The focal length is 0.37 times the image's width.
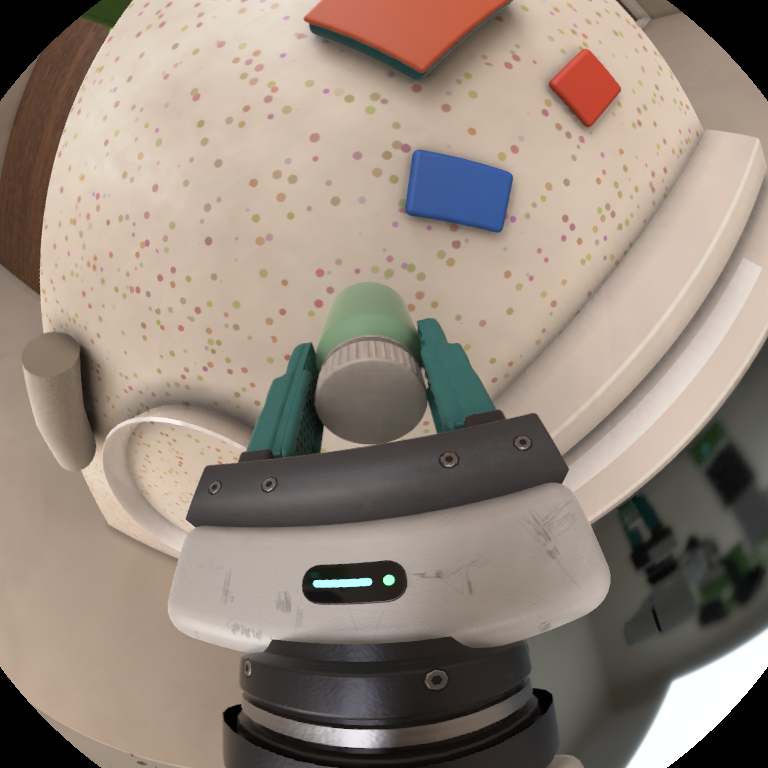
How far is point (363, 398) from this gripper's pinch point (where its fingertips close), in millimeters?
43

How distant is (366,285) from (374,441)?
9.3 cm

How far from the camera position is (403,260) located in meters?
0.24

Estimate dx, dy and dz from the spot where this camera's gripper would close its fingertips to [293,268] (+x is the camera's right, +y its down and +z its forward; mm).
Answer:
(-74, -88, 85)

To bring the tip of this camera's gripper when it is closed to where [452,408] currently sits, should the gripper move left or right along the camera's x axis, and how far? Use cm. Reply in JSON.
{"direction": "right", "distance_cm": 2.9}

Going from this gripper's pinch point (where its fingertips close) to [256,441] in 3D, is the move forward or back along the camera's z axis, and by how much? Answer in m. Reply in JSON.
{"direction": "back", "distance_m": 0.062}

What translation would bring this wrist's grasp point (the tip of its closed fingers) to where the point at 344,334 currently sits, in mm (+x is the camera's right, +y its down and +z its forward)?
(-10, -6, -24)

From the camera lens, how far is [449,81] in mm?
138

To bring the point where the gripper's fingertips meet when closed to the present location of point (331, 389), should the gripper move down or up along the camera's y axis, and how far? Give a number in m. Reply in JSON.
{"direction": "down", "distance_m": 0.019}

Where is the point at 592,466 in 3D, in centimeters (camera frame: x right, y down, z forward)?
(22.4, 8.9, 24.3)

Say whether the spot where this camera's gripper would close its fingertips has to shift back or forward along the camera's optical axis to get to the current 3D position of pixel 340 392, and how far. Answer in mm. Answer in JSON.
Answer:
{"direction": "back", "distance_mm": 39}

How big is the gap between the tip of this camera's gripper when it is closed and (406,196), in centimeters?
15.3

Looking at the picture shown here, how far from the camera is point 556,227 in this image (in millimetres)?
219

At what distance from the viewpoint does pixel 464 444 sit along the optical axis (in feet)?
0.21

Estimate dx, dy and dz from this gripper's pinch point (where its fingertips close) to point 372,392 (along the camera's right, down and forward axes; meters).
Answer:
(0.003, 0.020, -0.038)

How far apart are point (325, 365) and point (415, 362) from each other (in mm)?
39

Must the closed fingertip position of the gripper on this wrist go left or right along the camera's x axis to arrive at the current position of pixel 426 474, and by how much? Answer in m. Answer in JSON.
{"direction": "right", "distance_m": 0.017}

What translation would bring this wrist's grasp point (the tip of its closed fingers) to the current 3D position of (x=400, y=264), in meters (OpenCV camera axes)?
(0.023, -0.091, 0.090)

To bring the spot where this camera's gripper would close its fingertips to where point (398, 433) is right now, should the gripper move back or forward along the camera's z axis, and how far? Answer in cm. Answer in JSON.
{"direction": "back", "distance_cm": 2.3}

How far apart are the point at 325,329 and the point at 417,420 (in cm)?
6.3
